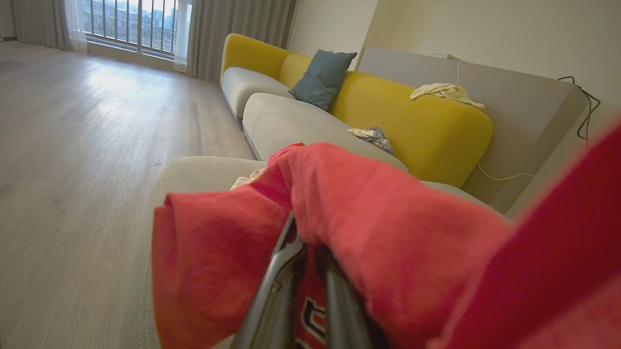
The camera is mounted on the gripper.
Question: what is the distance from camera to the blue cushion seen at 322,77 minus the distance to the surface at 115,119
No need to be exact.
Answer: by 0.3 m

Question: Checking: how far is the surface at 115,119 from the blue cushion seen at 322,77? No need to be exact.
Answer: About 1.4 m.

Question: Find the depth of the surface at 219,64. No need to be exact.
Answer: The surface at 219,64 sits about 3.3 m away.

